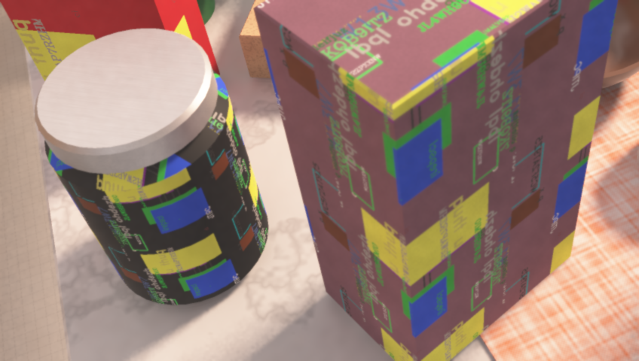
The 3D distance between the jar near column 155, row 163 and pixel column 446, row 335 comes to 139 mm.
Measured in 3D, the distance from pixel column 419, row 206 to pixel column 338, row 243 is 73 mm.
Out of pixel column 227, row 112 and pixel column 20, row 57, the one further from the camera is pixel column 20, row 57.
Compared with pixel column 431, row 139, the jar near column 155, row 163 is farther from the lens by 81 mm.
